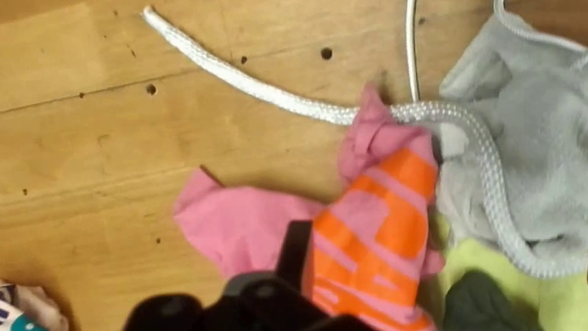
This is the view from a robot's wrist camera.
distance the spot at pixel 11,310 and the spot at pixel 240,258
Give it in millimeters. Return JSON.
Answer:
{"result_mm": 206}
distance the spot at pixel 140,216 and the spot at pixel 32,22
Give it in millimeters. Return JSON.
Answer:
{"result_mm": 197}
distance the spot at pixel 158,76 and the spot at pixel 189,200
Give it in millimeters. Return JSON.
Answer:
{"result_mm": 110}
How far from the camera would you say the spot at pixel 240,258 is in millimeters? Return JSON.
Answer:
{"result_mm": 435}
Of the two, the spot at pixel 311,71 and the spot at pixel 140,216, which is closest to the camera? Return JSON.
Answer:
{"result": "spot at pixel 311,71"}
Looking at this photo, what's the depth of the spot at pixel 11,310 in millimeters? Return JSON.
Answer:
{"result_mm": 477}
